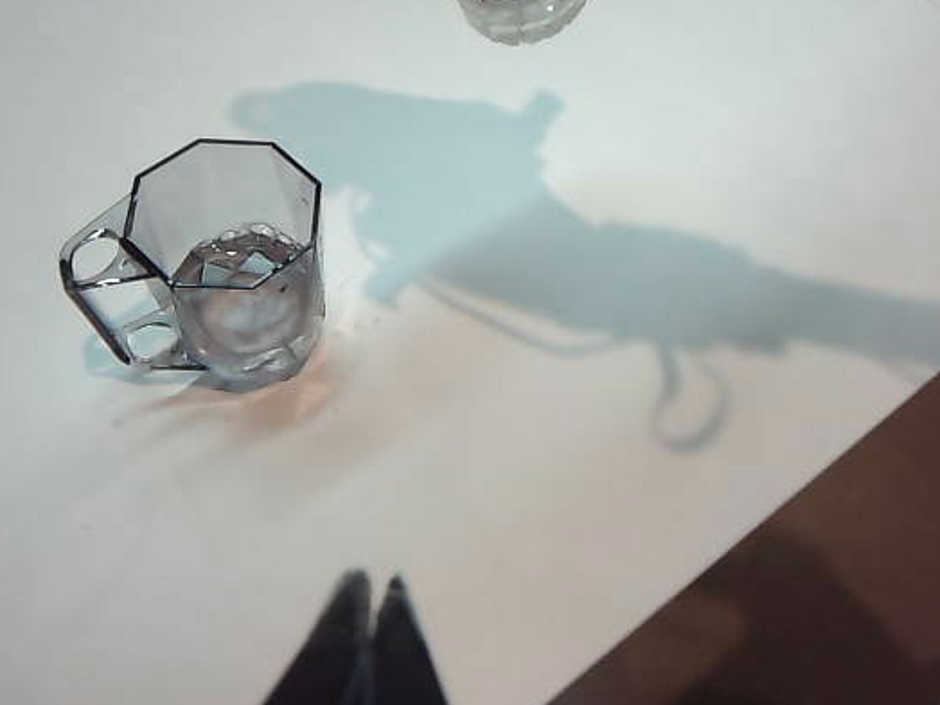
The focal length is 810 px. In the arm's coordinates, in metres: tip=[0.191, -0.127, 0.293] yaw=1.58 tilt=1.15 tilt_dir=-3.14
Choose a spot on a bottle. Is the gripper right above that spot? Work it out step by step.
Bottle: pixel (531, 13)
Going straight down, the gripper lands: below the image
Gap right in the image ≈ 0.041 m
Gap up in the image ≈ 0.284 m
Image right, in the arm's axes = (cos(yaw), sin(yaw)) = (cos(1.58), sin(1.58)) = (-0.009, 1.000)
Image up, in the arm's axes = (-sin(yaw), cos(yaw)) = (-1.000, -0.009)
Move = gap right × image right + gap up × image up = 0.041 × (-0.009, 1.000) + 0.284 × (-1.000, -0.009) = (-0.284, 0.038) m
New position = tip + move = (0.191, -0.127) + (-0.284, 0.038) = (-0.093, -0.089) m
Length of the move = √((-0.284)² + 0.038²) = 0.287 m
Lined up (within 0.02 m)? 0.287 ≥ 0.02, so no
